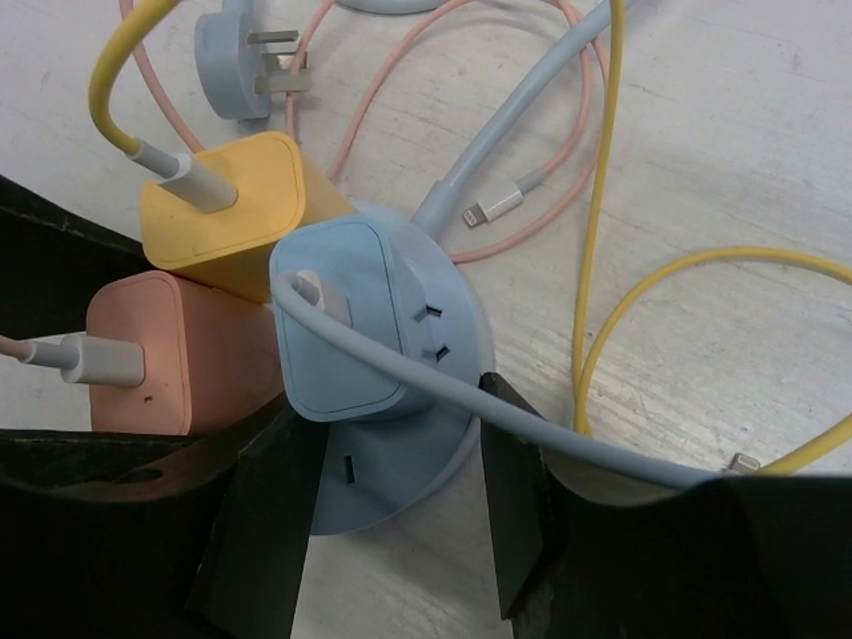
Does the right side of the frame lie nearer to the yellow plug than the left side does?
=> no
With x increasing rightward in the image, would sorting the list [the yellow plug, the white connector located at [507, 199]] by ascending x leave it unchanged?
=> yes
